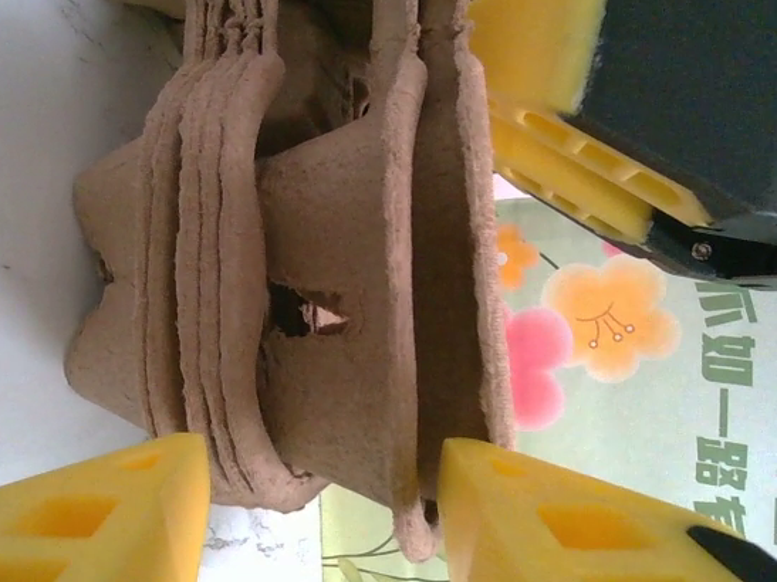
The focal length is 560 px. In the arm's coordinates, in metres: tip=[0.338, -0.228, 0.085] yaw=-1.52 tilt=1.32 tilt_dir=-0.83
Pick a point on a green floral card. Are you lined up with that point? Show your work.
Green floral card: at (594, 378)
Where the gripper would land if it went straight down: (326, 463)
Offset right in the picture ≈ 0.186 m
Offset up in the picture ≈ 0.015 m
Picture right, in the arm's axes = (cos(yaw), sin(yaw)) = (cos(-1.52), sin(-1.52)) = (0.051, -0.999)
Picture up, in the arm's axes = (-sin(yaw), cos(yaw)) = (0.999, 0.051)
Move = offset right × picture right + offset up × picture up = 0.186 × (0.051, -0.999) + 0.015 × (0.999, 0.051) = (0.024, -0.185) m
Target = tip + move = (0.338, -0.228) + (0.024, -0.185) = (0.362, -0.413) m
Length of the move = √(0.024² + (-0.185)²) = 0.187 m
Lined up (within 0.02 m)? 0.187 ≥ 0.02, so no
